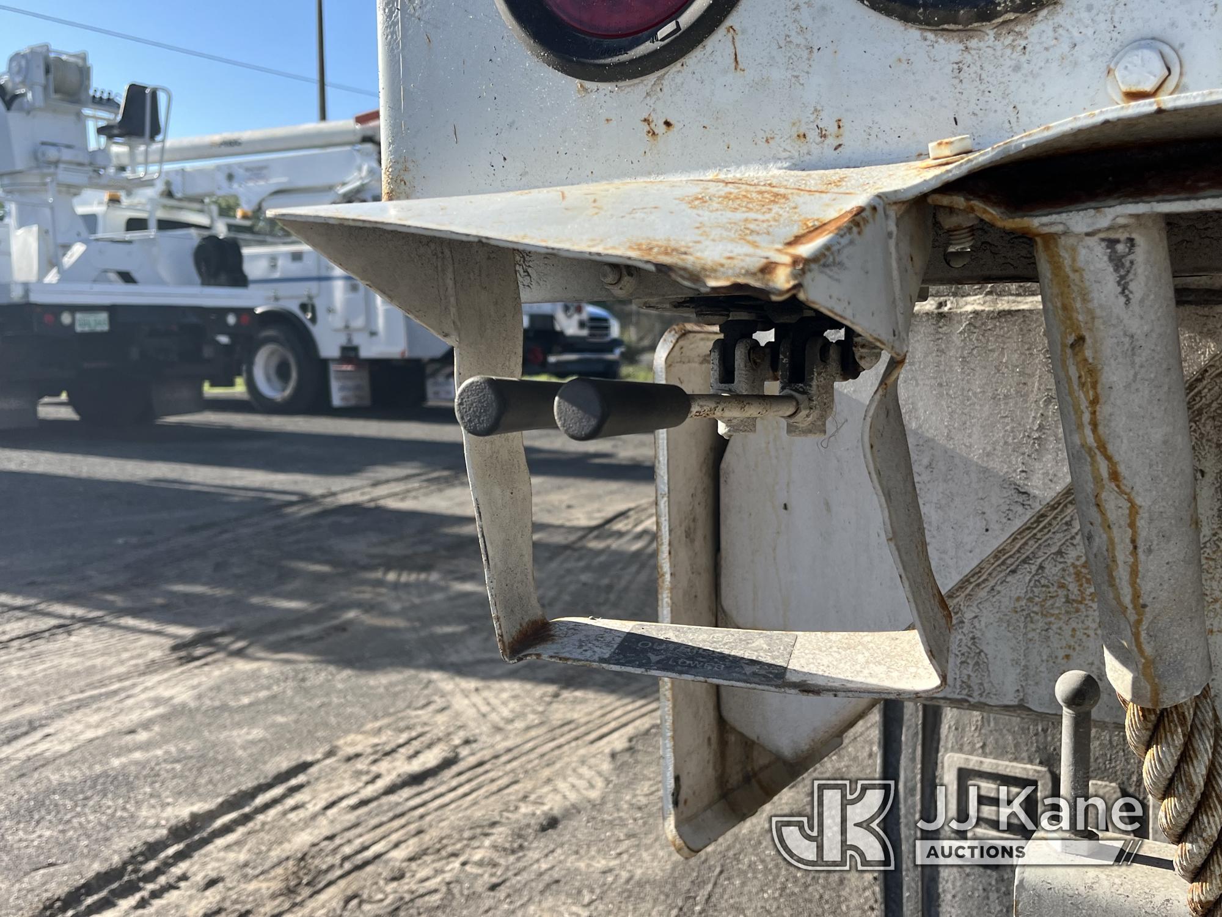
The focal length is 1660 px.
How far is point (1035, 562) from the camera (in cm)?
121.5
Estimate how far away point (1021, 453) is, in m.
1.218
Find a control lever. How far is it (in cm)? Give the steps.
Pixel: (650, 407)
Edge pixels: (555, 409), (797, 405)
Apparent size = √((797 - 555)² + (409 - 405)²) = 242 px
Physical size ≈ 14.0 cm
Distance = focal length · physical size / apparent size = 1660 · 14.0 / 242 = 96.0 cm
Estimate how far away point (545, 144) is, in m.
1.132
